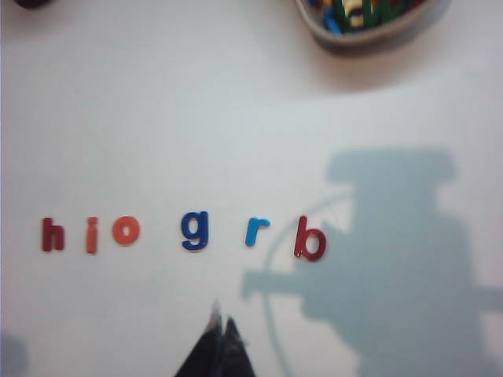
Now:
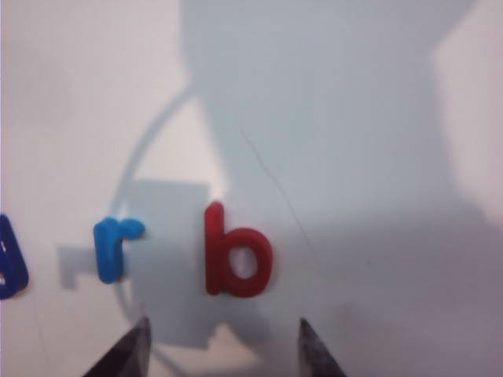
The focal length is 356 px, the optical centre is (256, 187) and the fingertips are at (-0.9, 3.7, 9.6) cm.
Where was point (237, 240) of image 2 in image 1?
[311, 233]
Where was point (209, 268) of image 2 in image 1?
[297, 244]
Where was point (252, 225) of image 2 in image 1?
[318, 228]
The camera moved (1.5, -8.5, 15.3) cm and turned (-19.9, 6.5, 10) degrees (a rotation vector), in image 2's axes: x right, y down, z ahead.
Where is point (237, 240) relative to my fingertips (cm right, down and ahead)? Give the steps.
In image 1: (311, 233)
Lens distortion: small
Corrected for the turn = (311, 233) rotated by (19.9, -6.5, -10) degrees = (267, 102)
Disparity in y = 102 − 240 = -138 px
Pixels from centre = 102 − 187 = -85 px
Depth = (focal length × move down − pixels from centre × move ahead) / disparity = (356 × (-8.5) − (-85) × 15.3) / (-138) = (-3026 − (-1300.5)) / (-138) = -1725.5 / (-138) = 12.5 cm
Right of the camera = (x − centre x) × depth / focal length = (237 − 256) × 12.5 / 356 = -0.7 cm
Down from the camera = (y − centre y) × depth / focal length = (240 − 187) × 12.5 / 356 = 1.9 cm
From the fingertips = (right, down, depth) − fingertips = (-0.7, 1.9, 12.5) − (-0.9, 3.7, 9.6) = (0.2, -1.8, 2.9) cm
Between the fingers? no
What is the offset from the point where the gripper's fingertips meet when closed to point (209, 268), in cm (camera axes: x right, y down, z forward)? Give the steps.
In image 1: (297, 244)
Lens distortion: small
Corrected for the turn = (297, 244) rotated by (19.9, -6.5, -10) degrees = (255, 115)
Disparity in y = 115 − 268 = -153 px
Pixels from centre = 115 − 187 = -72 px
Depth = (focal length × move down − pixels from centre × move ahead) / disparity = (356 × (-8.5) − (-72) × 15.3) / (-153) = (-3026 − (-1101.6)) / (-153) = -1924.4 / (-153) = 12.6 cm
Right of the camera = (x − centre x) × depth / focal length = (209 − 256) × 12.6 / 356 = -1.7 cm
Down from the camera = (y − centre y) × depth / focal length = (268 − 187) × 12.6 / 356 = 2.9 cm
From the fingertips = (right, down, depth) − fingertips = (-1.7, 2.9, 12.6) − (-0.9, 3.7, 9.6) = (-0.8, -0.8, 3.0) cm
Between the fingers? no
